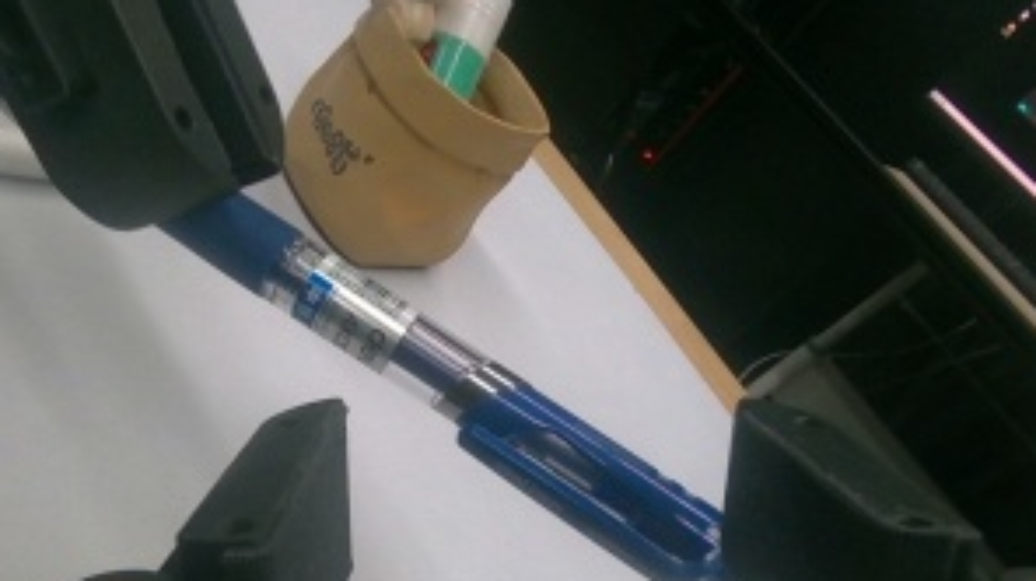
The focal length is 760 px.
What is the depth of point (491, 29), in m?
0.277
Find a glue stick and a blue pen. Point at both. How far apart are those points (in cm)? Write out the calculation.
Glue stick: pixel (460, 43), depth ≈ 27.2 cm
Blue pen: pixel (558, 460), depth ≈ 11.1 cm
Offset in the image plane ≈ 13.8 cm
Depth offset = 27.2 - 11.1 = 16.1 cm
Distance = √(offset in the image plane² + depth offset²) = √(13.8² + 16.1²) = 21.2 cm
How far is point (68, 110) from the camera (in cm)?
10.1
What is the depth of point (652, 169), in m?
2.120
